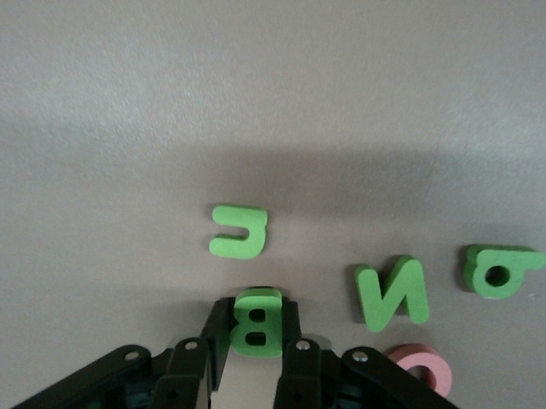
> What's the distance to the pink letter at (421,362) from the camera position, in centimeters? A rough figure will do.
16 centimeters
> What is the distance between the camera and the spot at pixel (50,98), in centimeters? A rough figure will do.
14 centimeters
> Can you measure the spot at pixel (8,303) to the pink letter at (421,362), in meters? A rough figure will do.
0.20 meters
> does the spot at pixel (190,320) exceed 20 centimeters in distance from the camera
No
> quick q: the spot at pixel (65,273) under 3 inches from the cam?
No
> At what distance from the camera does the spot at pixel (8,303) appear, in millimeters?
157 millimeters
